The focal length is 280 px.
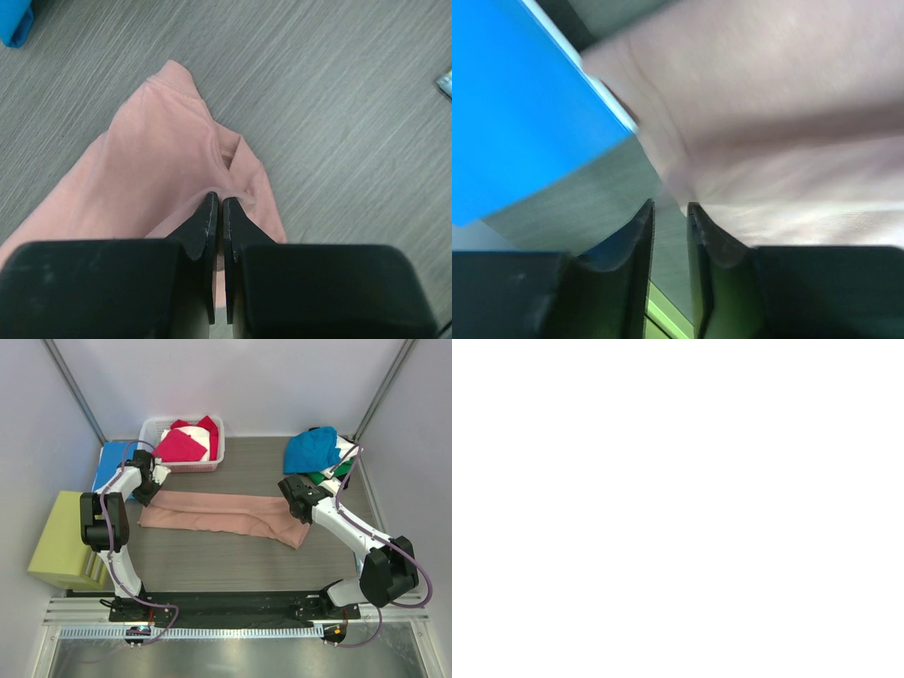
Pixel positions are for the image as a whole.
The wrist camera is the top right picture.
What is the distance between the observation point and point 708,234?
0.096 m

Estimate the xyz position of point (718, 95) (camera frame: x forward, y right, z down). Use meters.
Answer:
(0.139, 0.020, -0.038)

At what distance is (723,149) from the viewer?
156 millimetres

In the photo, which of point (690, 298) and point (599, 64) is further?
point (690, 298)

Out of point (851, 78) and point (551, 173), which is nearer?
point (851, 78)

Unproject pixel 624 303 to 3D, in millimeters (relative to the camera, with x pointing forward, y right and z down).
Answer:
(67, -13, 32)

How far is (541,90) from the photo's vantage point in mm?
137

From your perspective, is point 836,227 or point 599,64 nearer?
point 599,64

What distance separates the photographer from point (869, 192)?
146 mm

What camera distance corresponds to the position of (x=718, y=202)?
0.176 m

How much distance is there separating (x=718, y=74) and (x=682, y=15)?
3.0cm

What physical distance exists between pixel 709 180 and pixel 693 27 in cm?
8.3

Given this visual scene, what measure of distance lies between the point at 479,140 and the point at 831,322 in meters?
0.199

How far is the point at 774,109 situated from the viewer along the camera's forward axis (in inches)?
5.43

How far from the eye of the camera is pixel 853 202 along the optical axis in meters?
0.151

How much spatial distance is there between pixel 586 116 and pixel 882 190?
15.9cm

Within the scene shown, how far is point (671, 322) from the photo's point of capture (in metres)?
0.278
